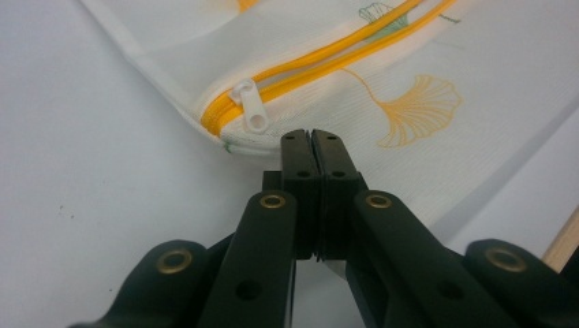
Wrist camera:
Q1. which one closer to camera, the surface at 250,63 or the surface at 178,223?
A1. The surface at 178,223

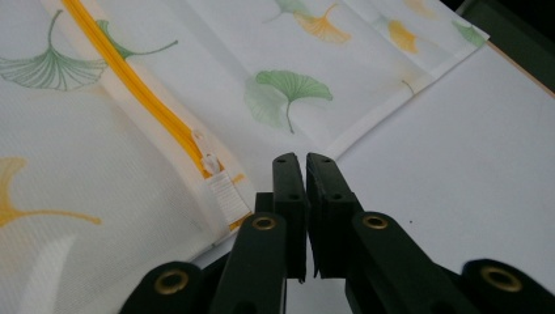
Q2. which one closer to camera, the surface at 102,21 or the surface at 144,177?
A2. The surface at 144,177

